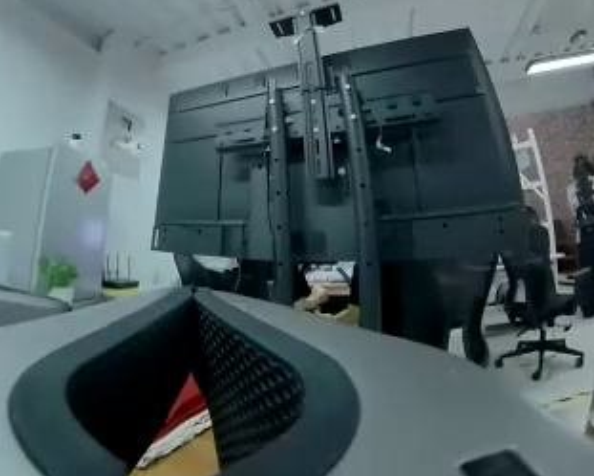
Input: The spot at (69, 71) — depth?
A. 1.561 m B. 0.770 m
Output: A
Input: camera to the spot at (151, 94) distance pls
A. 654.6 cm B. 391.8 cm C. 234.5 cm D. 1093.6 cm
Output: C
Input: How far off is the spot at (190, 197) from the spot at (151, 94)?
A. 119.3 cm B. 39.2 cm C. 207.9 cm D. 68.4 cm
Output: C
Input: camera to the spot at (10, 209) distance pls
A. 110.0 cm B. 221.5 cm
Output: A
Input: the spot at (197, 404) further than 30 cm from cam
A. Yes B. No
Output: A
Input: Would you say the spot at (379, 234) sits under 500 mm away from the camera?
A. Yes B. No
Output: B
